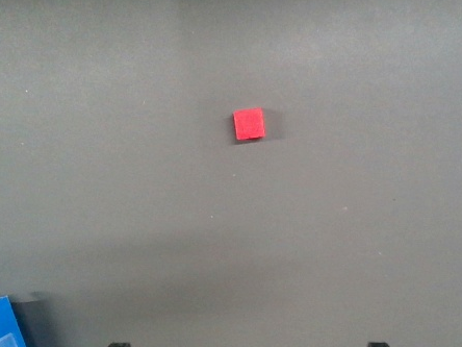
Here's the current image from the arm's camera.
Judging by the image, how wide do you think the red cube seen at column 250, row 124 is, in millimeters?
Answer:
36 millimeters.
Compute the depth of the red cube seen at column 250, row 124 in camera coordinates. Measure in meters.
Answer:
0.522 meters.
